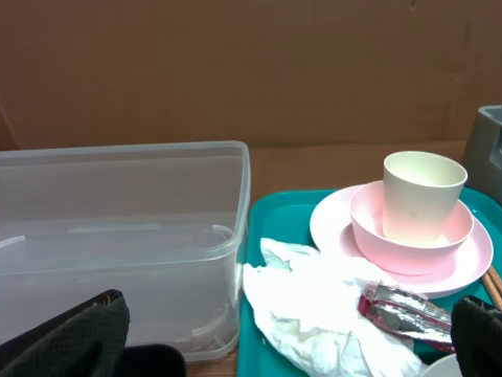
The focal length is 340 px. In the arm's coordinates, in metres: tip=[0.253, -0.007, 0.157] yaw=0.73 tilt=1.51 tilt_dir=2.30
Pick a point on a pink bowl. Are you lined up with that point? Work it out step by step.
Pink bowl: pixel (401, 256)
Going straight down, the gripper lands: below the image
Gap right in the image ≈ 0.098 m
Gap up in the image ≈ 0.166 m
Image right, in the arm's axes = (cos(yaw), sin(yaw)) = (cos(0.73), sin(0.73)) = (0.745, 0.667)
Image up, in the arm's axes = (-sin(yaw), cos(yaw)) = (-0.667, 0.745)
Move = gap right × image right + gap up × image up = 0.098 × (0.745, 0.667) + 0.166 × (-0.667, 0.745) = (-0.038, 0.189) m
Goal = tip + move = (0.253, -0.007) + (-0.038, 0.189) = (0.215, 0.182) m
Length of the move = √((-0.038)² + 0.189²) = 0.193 m
Lined up (within 0.02 m)? 0.193 ≥ 0.02, so no
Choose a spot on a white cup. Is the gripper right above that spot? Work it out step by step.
White cup: pixel (424, 189)
Going straight down, the gripper lands: below the image
Gap right in the image ≈ 0.119 m
Gap up in the image ≈ 0.196 m
Image right, in the arm's axes = (cos(yaw), sin(yaw)) = (cos(0.73), sin(0.73)) = (0.745, 0.667)
Image up, in the arm's axes = (-sin(yaw), cos(yaw)) = (-0.667, 0.745)
Move = gap right × image right + gap up × image up = 0.119 × (0.745, 0.667) + 0.196 × (-0.667, 0.745) = (-0.042, 0.225) m
Goal = tip + move = (0.253, -0.007) + (-0.042, 0.225) = (0.211, 0.218) m
Length of the move = √((-0.042)² + 0.225²) = 0.229 m
Lined up (within 0.02 m)? 0.229 ≥ 0.02, so no
